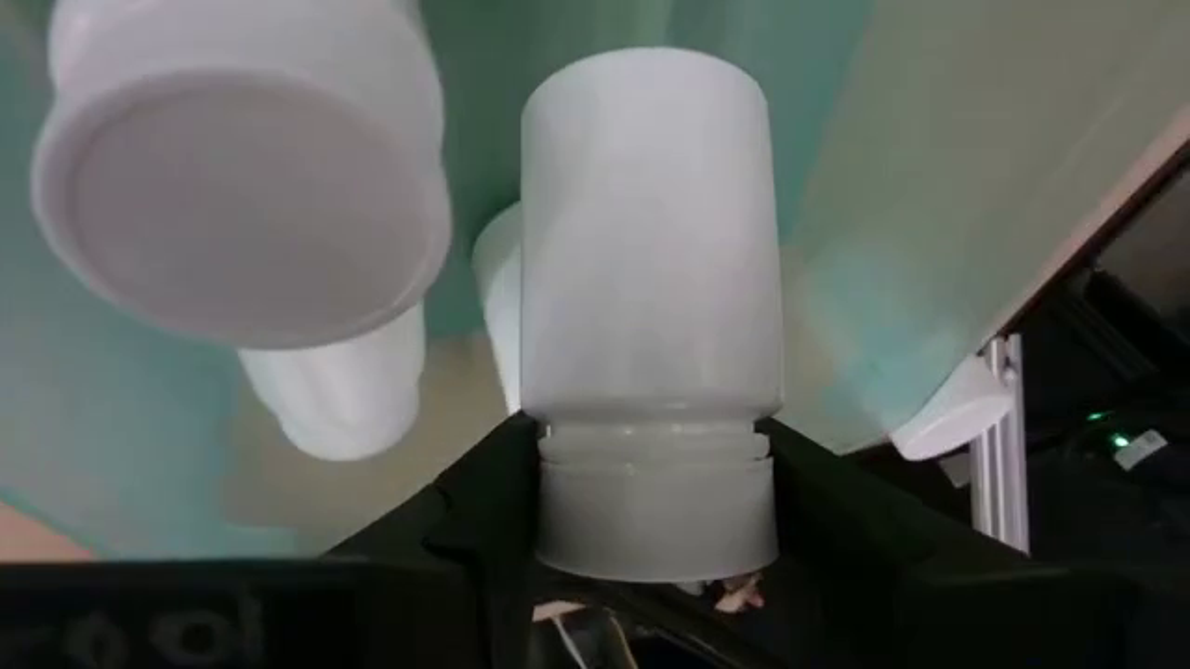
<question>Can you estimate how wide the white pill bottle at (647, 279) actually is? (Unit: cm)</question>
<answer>4.0</answer>
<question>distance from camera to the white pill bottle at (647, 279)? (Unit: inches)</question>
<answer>3.3</answer>
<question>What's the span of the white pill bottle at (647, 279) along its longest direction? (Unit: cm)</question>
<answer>7.6</answer>
